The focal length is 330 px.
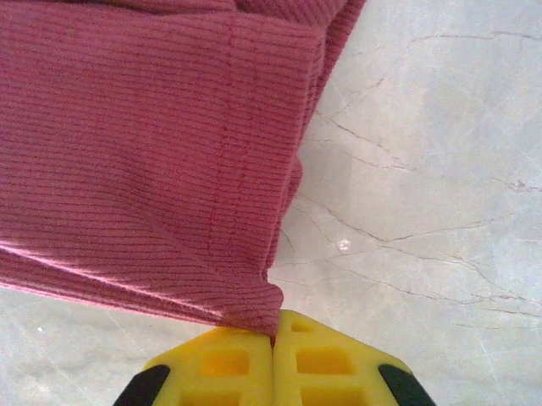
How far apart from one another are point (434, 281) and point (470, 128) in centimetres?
5.3

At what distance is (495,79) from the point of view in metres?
0.09

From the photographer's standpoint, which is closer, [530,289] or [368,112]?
[368,112]

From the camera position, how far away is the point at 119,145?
0.08 m

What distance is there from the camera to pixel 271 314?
0.250 ft

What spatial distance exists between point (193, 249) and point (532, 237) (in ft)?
0.36

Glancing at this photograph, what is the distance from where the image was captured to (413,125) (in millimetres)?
96

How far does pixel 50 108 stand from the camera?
0.249 feet

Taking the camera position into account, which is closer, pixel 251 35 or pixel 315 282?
pixel 251 35

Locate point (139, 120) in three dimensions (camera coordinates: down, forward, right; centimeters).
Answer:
(-1.9, 7.7, -3.0)

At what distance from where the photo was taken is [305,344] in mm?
71

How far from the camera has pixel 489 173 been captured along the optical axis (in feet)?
0.33

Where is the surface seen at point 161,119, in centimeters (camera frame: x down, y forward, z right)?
(-1.9, 7.6, -2.4)

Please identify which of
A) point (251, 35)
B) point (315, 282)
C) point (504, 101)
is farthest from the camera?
point (315, 282)

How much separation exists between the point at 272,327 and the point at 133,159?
0.167 ft

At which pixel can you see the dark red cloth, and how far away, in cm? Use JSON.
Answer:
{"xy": [145, 144], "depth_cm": 7.8}

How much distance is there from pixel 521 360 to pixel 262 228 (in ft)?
0.40

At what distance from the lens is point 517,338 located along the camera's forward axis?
0.12 m
